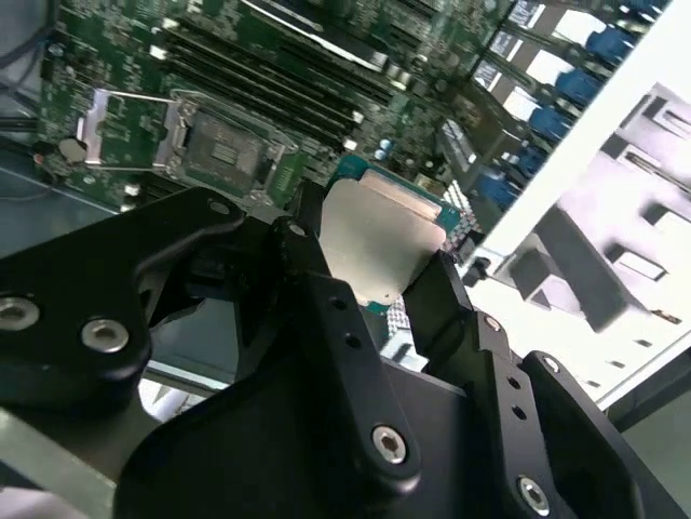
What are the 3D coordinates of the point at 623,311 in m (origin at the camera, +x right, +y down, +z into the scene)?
(0.178, 0.035, 0.269)

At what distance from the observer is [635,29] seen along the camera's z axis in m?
0.19

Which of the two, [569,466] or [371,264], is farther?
[371,264]

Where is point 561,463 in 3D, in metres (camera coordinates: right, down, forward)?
(0.049, 0.047, 0.096)

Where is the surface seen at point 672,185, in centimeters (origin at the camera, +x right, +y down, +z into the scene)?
(28.5, -6.2, 36.7)

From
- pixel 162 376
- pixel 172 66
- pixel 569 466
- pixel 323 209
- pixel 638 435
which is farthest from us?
pixel 638 435

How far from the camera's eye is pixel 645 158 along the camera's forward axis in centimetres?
33.3

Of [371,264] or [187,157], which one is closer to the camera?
[371,264]

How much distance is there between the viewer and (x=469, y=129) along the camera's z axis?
0.889 feet

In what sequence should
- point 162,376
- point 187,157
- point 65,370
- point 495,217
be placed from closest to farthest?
point 65,370
point 495,217
point 162,376
point 187,157

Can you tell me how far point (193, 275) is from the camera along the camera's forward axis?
99 millimetres

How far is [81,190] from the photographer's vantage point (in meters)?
0.37

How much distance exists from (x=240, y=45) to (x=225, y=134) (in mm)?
67

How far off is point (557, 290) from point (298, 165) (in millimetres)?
289

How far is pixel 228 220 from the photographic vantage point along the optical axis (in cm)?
10.1

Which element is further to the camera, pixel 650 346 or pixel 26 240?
pixel 650 346

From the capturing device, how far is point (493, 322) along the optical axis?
0.12 meters

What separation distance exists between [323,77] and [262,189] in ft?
0.35

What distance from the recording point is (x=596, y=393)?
53.0 centimetres

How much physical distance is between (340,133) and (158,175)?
0.526 feet

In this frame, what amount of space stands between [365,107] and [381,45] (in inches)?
1.75

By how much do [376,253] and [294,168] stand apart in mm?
229

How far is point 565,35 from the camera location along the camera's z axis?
0.29 meters
